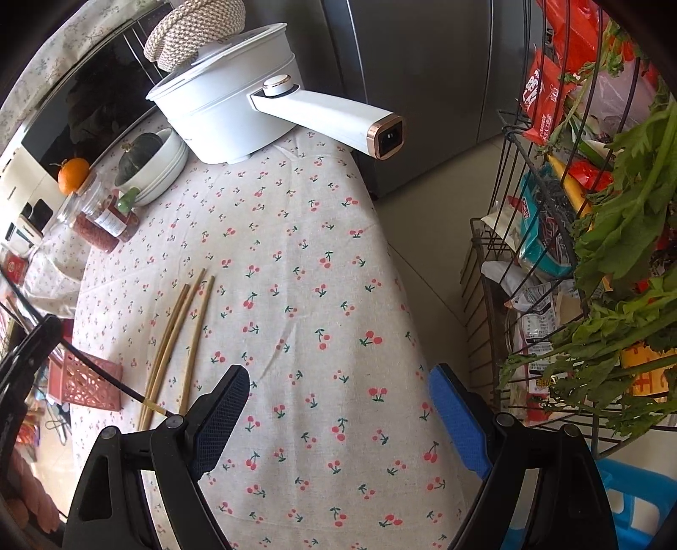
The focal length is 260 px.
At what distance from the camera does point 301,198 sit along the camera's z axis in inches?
11.31

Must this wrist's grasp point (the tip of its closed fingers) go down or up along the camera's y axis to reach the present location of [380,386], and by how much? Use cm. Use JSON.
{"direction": "down", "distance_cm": 3.2}

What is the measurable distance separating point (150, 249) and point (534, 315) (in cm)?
49.3

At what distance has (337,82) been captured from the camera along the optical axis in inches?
14.23

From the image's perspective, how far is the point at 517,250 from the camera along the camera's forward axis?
20.6 cm

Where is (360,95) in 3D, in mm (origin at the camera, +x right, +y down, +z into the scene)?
(34, -353, 353)

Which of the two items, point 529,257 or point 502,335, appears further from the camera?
point 502,335

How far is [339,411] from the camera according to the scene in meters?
0.190

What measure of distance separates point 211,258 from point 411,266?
417mm

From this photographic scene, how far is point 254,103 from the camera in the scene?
0.809ft

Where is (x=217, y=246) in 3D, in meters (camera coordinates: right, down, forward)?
(-0.149, -0.062, 0.288)

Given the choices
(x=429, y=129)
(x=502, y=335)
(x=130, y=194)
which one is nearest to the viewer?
(x=502, y=335)

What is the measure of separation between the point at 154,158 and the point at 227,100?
17.7 cm

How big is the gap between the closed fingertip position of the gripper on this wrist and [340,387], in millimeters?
77

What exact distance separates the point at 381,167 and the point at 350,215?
0.338m

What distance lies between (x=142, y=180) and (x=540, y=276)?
1.838 ft

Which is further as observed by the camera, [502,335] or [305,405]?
[502,335]

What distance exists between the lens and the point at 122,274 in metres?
0.318

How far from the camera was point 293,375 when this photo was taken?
211mm

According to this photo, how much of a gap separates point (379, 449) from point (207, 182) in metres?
0.419

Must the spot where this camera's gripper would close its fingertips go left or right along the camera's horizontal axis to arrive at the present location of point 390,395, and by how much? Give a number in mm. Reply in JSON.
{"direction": "right", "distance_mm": 37}

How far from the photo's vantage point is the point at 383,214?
2.034 feet

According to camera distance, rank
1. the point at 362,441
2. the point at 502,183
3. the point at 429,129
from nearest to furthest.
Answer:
the point at 362,441
the point at 429,129
the point at 502,183

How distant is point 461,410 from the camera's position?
8.0 cm

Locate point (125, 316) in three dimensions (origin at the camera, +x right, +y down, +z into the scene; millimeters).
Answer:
(-314, 27, 285)

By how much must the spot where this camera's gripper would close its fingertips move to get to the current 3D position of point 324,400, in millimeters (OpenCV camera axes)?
(-14, 46, 68)
